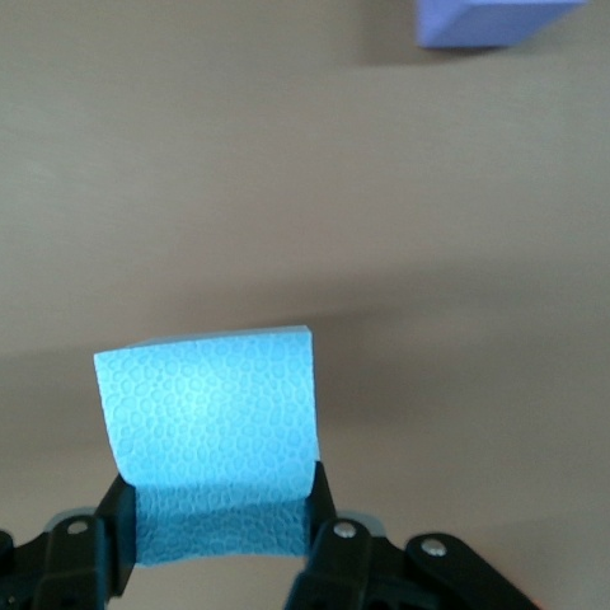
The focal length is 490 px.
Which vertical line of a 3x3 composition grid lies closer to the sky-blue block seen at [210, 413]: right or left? left
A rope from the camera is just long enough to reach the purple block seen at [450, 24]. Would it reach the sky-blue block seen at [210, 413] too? yes
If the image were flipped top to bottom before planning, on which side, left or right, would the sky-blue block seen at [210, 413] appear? left
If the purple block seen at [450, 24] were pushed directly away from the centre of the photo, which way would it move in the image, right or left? right
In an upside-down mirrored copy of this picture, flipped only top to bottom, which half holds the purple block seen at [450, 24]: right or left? right
